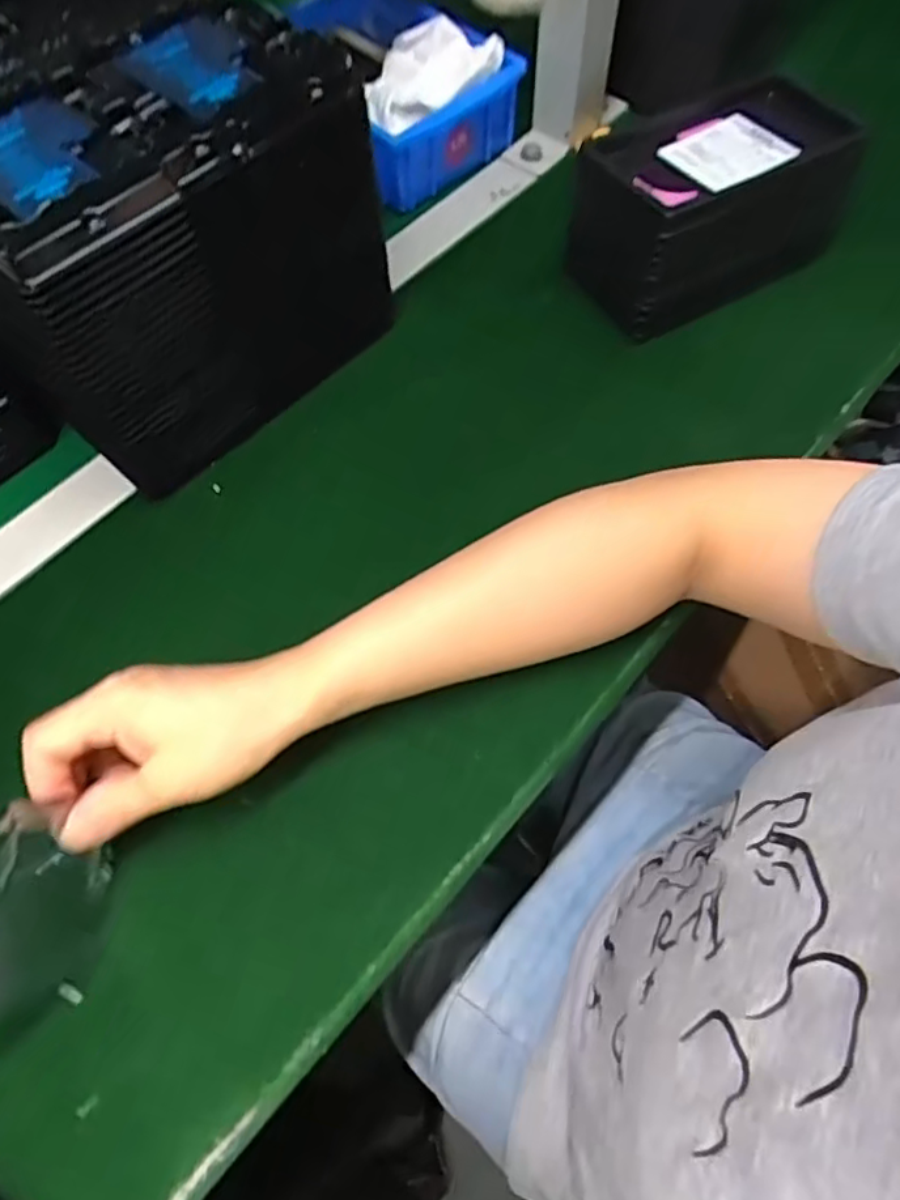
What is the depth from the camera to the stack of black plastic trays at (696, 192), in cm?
50.7
